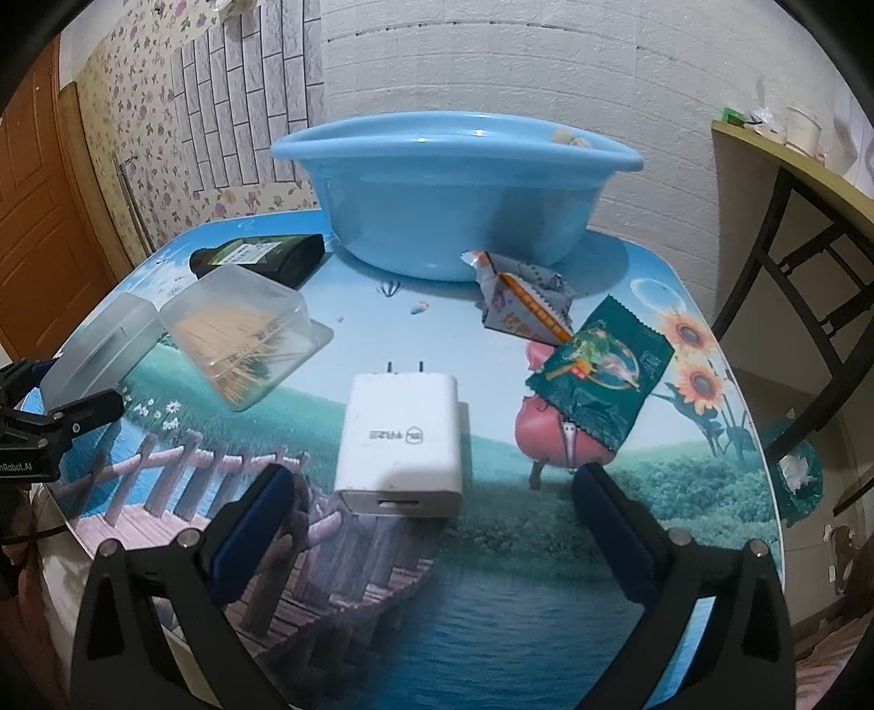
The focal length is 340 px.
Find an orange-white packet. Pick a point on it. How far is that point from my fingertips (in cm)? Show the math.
Where the fingertips would meet: at (436, 460), depth ≈ 12.9 cm
Orange-white packet: at (519, 301), depth ≈ 15.5 cm
Ahead = object depth − fingertip depth = 15.5 − 12.9 = 2.6 cm
Right of the fingertips ≈ 4.0 cm
Down from the fingertips ≈ -6.9 cm
Distance = √(ahead² + right² + down²) = √(2.6² + 4.0² + (-6.9)²) = 8.4 cm
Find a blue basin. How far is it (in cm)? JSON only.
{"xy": [454, 191], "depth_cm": 13.8}
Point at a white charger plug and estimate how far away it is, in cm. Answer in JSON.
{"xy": [402, 437], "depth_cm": 10.0}
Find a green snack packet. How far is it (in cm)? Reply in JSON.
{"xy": [601, 377], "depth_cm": 13.6}
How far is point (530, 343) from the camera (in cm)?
16.7
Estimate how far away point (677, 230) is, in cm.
58.6
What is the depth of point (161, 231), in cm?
106.2
